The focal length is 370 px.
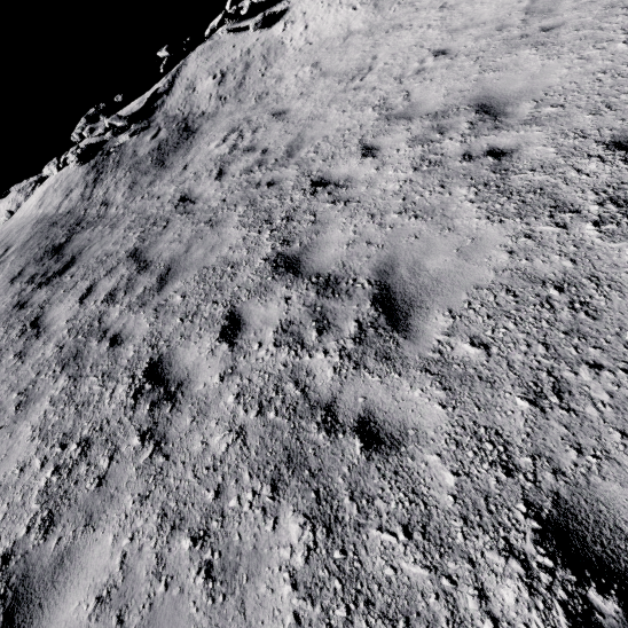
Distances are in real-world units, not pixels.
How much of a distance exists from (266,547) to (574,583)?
176 centimetres

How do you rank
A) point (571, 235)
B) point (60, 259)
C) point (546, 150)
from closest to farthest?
point (571, 235)
point (546, 150)
point (60, 259)

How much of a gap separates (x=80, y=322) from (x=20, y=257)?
6.53 metres

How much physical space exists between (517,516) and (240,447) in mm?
2072

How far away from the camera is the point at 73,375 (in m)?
4.96

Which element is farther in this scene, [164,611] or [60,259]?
[60,259]

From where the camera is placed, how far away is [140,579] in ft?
8.66

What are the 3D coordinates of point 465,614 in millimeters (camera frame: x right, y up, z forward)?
(779, -1548, 1893)

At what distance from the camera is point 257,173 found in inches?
317

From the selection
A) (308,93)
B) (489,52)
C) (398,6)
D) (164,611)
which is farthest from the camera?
(398,6)

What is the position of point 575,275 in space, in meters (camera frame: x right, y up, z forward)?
(2.19, 0.32, 3.08)

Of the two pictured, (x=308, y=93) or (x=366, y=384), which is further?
(x=308, y=93)

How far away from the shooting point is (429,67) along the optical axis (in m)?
8.11

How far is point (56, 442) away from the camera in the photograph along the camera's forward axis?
4076mm

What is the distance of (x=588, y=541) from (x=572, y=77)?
243 inches

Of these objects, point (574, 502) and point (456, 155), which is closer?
point (574, 502)

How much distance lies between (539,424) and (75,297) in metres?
7.64

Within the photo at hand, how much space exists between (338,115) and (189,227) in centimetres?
432

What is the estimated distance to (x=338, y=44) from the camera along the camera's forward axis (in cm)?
1274

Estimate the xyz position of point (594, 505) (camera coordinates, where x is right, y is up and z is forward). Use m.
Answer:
(1.52, -1.04, 2.01)

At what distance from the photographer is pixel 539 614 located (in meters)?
1.80

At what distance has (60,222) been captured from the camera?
11.6 meters

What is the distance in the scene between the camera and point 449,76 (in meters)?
7.26
